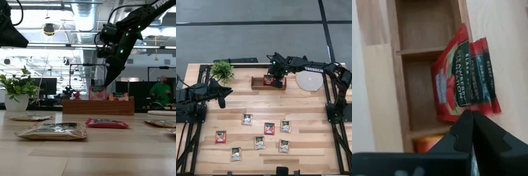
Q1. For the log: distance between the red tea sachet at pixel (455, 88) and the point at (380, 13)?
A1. About 14 cm.

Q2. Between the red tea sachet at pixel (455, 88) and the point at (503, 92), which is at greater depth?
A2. The point at (503, 92).

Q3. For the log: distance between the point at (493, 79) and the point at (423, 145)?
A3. About 9 cm.

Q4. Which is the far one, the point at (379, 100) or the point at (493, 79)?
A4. The point at (379, 100).

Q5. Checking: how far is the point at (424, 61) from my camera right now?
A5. About 20 cm.

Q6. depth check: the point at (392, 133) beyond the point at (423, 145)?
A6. Yes.

